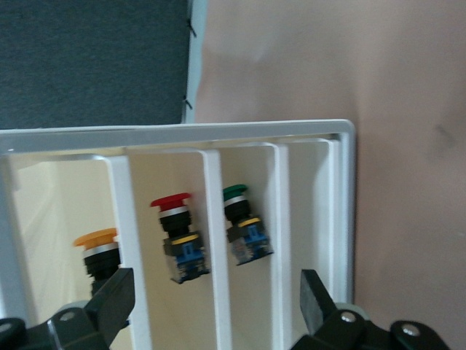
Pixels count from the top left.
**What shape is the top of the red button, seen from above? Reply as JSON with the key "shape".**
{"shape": "round"}

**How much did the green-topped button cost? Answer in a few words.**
Can't tell from the photo.

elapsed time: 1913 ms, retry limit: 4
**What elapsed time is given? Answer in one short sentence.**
The elapsed time given is 1913 ms.

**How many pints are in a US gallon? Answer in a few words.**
Eight pints.

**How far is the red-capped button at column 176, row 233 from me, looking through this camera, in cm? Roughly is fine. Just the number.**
25

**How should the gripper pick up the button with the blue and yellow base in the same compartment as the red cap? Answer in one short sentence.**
Grip it gently around its body and lift it clear of the dividers without pressing the cap.

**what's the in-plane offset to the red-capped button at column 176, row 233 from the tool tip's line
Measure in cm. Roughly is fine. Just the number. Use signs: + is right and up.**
(-4, 0)

